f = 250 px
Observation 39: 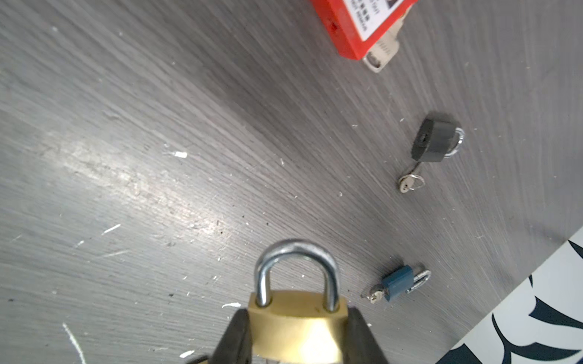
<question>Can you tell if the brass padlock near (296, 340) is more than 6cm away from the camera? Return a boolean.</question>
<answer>True</answer>
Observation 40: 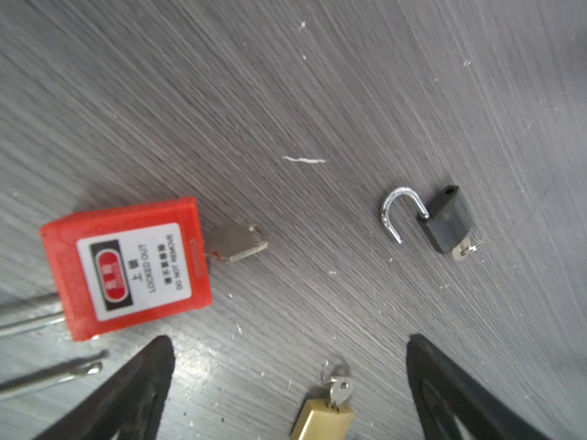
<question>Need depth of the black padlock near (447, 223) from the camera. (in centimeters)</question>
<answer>15.6</answer>
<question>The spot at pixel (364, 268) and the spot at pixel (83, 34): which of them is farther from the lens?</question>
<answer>spot at pixel (364, 268)</answer>
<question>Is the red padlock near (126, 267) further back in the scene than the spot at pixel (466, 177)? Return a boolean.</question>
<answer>False</answer>
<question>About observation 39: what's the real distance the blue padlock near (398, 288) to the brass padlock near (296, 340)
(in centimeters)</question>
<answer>24.7</answer>
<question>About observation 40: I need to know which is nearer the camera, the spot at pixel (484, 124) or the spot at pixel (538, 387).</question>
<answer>spot at pixel (484, 124)</answer>
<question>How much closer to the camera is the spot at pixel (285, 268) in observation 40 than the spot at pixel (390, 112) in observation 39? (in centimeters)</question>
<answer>5.3</answer>
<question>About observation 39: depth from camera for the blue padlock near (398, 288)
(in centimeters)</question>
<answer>28.8</answer>
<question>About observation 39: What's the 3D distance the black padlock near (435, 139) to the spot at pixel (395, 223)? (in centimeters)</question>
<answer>8.9</answer>
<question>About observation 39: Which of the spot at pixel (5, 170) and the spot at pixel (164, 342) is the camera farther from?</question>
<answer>spot at pixel (164, 342)</answer>
